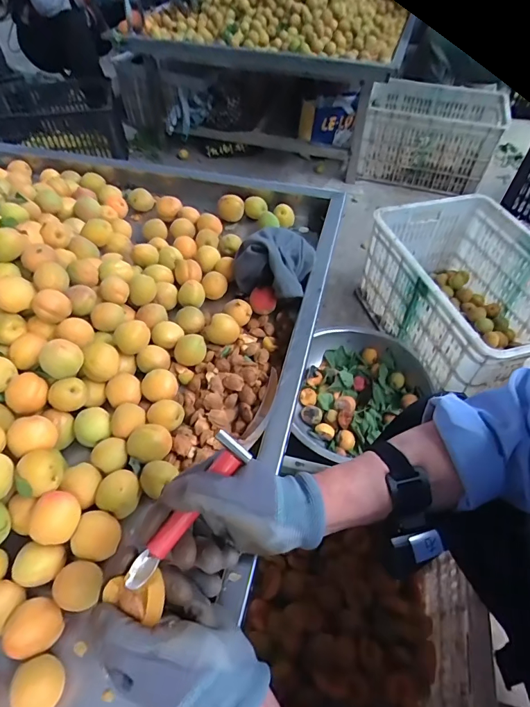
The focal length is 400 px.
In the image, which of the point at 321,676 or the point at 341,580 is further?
the point at 341,580

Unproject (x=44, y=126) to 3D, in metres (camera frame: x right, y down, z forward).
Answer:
(-0.868, -0.892, 1.580)

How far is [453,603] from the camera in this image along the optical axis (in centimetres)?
56.1

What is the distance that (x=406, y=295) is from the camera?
0.965 metres

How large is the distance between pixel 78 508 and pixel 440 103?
1671 millimetres

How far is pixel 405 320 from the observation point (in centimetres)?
101.5

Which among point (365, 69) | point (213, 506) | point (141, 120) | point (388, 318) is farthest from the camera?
point (141, 120)

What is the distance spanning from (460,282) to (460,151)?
1.829 feet

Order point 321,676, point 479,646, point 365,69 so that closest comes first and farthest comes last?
point 479,646, point 321,676, point 365,69

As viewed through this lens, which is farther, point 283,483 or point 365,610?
point 365,610

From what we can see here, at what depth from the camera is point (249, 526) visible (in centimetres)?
29.6

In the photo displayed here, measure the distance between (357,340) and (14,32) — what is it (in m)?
2.427

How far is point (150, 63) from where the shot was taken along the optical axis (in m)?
1.849

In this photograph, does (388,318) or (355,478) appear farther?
(388,318)

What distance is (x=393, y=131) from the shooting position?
1421 mm

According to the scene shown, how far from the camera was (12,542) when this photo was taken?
410mm

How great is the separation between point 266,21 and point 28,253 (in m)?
1.639

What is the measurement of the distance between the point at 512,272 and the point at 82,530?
1125mm

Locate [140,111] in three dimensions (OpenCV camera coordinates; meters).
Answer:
(-0.689, -1.337, 2.218)

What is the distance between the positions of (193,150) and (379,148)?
88.5 centimetres

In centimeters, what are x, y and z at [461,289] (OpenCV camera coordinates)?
(57.0, -18.6, 116.2)

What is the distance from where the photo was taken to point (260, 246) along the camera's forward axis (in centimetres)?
59.6

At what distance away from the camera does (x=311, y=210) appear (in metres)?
0.768
